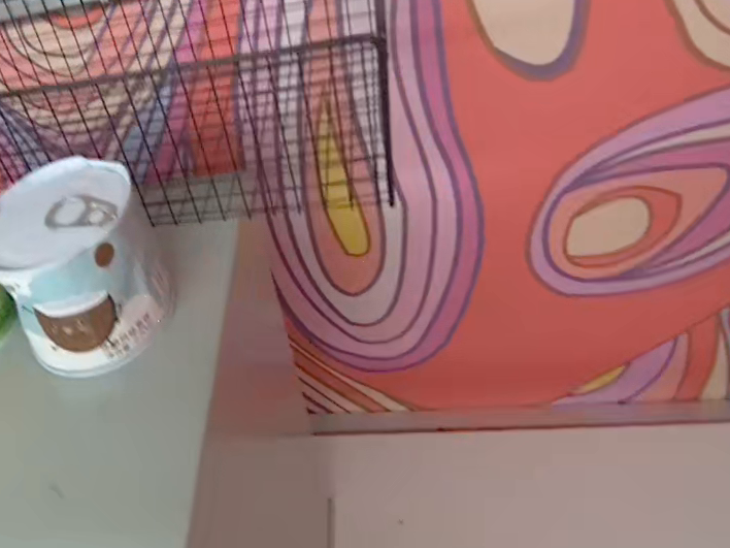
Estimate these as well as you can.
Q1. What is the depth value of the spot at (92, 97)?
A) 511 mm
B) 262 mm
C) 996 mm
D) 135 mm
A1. A) 511 mm

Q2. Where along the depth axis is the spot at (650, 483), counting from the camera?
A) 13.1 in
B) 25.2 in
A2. B) 25.2 in

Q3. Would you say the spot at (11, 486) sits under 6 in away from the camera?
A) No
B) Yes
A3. A) No

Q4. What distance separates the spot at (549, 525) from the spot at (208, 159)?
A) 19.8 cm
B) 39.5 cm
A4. B) 39.5 cm

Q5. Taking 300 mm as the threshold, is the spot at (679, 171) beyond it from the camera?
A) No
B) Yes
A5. B) Yes

